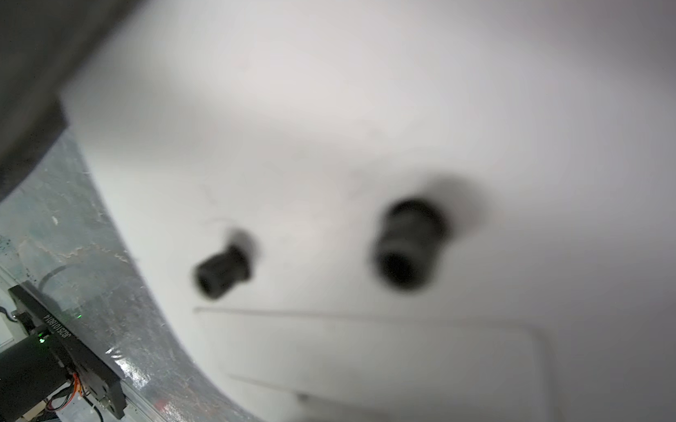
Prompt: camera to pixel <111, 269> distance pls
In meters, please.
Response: ~0.162 meters.

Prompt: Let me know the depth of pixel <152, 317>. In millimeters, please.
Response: ~161 millimeters.

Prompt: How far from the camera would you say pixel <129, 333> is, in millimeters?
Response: ~189 millimeters.

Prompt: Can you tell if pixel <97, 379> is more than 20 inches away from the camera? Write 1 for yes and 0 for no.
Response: 0

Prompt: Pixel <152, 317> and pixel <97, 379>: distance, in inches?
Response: ~6.7 inches.

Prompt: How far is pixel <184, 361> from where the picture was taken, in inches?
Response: ~6.4 inches.

